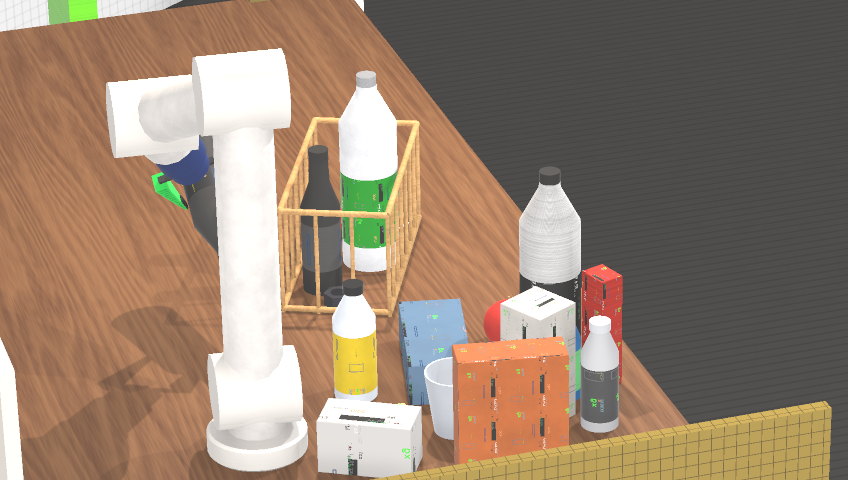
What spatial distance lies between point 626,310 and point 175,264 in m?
1.628

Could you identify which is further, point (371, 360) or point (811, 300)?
point (811, 300)

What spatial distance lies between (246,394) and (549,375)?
1.413 feet

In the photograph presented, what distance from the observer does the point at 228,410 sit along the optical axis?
15.276 ft

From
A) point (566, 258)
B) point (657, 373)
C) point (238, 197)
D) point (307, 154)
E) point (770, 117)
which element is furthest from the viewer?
point (770, 117)

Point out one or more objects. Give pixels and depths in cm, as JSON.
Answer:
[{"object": "box", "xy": [427, 339], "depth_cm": 489.9}]

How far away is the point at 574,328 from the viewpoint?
4759mm

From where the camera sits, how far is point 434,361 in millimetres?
4778

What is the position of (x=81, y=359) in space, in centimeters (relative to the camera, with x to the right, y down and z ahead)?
(-50.2, 17.5, 500.0)

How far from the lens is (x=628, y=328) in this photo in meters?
6.630

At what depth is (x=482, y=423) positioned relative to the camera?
14.906 ft

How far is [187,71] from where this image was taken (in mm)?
5954

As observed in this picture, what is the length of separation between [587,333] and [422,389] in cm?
25.0

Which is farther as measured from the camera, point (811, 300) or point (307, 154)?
point (811, 300)

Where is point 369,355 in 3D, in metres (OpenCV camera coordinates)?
(-0.077, 0.164, 4.837)

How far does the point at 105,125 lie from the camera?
575.3 centimetres

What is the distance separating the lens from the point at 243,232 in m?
4.560

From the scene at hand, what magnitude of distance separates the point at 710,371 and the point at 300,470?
1.910 meters
